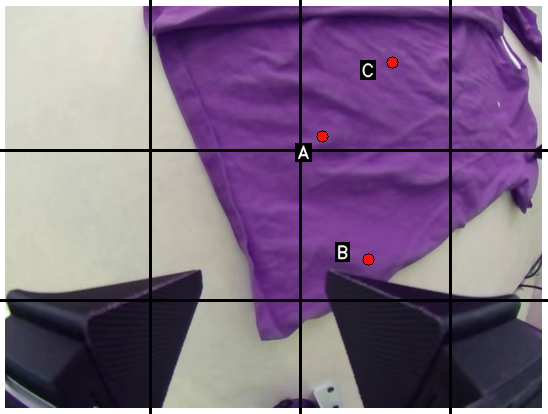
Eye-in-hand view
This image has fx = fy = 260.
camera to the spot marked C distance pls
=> The image puts the spot marked C at a depth of 8.1 inches.
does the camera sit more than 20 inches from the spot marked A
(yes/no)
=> No.
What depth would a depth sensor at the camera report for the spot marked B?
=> The spot marked B lies at roughly 8.4 inches from the camera.
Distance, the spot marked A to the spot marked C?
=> Between the spot marked A and the spot marked C, the distance is 4.7 inches.
